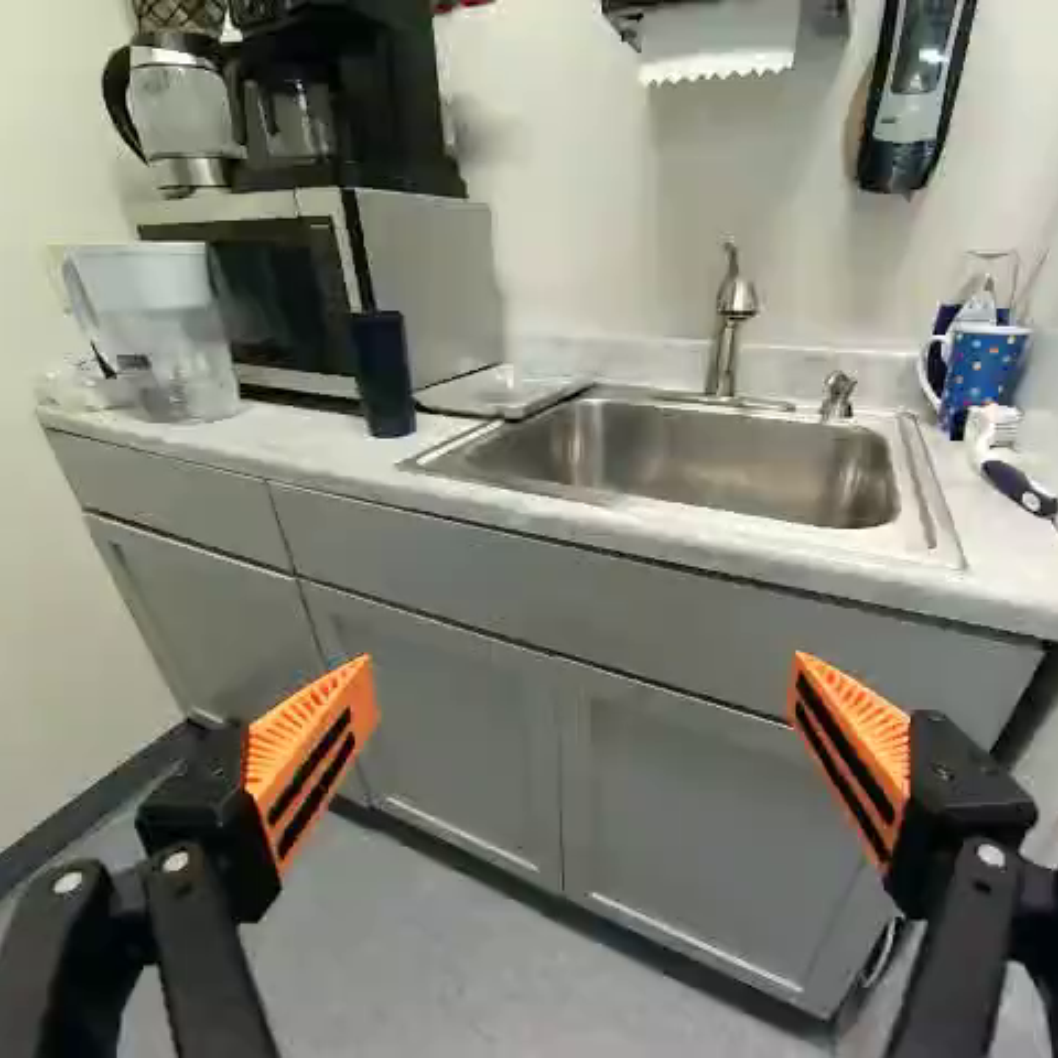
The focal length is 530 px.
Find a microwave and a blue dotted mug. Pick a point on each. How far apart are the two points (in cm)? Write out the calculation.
Microwave: pixel (305, 258), depth ≈ 78.7 cm
Blue dotted mug: pixel (981, 353), depth ≈ 71.7 cm
Gap in the image plane ≈ 98.5 cm
Depth gap = 78.7 − 71.7 = 7.0 cm
Straight-line distance = √(gap in the image plane² + depth gap²) = √(98.5² + 7.0²) = 98.7 cm
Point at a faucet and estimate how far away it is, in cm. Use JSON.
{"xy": [838, 384], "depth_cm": 84.1}
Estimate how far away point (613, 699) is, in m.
0.642
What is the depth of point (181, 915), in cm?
9.5
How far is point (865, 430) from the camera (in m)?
0.807
